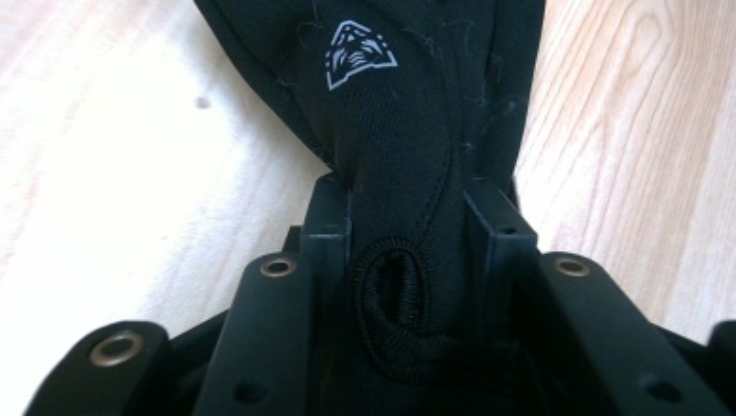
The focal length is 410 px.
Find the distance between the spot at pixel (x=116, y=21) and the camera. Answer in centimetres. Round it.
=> approx. 13cm
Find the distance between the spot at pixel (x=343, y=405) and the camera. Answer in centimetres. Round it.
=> approx. 8cm
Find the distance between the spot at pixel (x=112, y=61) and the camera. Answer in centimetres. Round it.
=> approx. 12cm
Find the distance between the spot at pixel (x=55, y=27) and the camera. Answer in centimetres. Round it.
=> approx. 12cm
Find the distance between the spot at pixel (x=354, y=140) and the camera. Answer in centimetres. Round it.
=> approx. 9cm
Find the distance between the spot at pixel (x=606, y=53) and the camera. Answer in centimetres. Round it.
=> approx. 15cm
